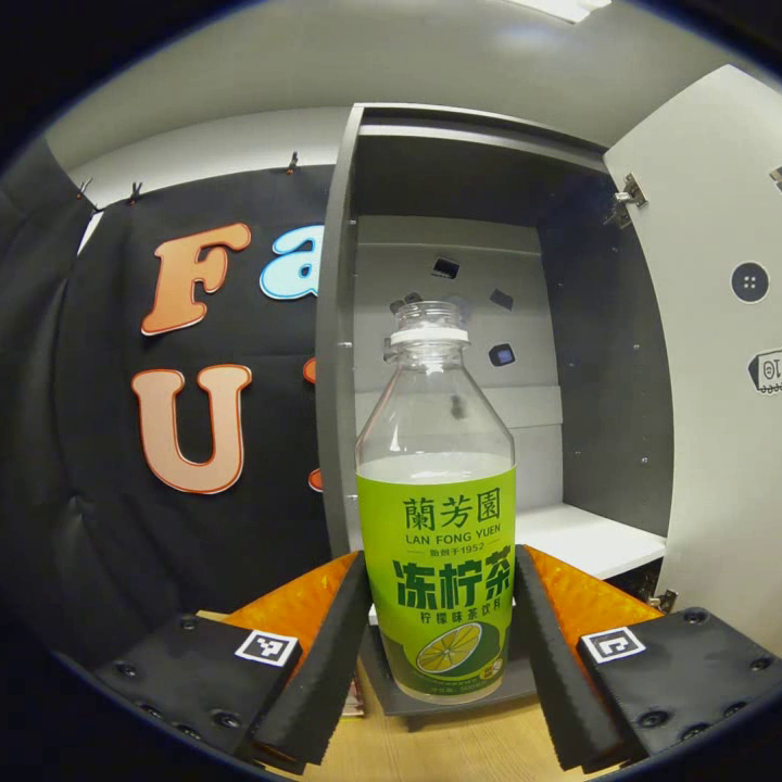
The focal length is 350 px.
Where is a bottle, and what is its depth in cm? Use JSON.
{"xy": [434, 446], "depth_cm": 9.7}
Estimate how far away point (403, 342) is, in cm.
11.0
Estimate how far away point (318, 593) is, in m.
0.09
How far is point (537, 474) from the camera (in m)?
0.35
